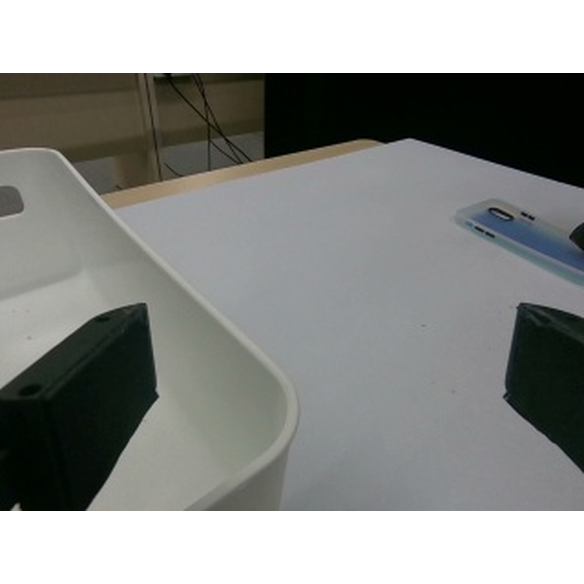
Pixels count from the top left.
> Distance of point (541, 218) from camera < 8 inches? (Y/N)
N
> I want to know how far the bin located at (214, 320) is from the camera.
5.3 inches
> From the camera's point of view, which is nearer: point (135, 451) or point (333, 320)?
point (135, 451)
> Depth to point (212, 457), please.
7.5 inches
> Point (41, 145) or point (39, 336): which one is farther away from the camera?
point (41, 145)
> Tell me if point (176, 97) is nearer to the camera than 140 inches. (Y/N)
Y
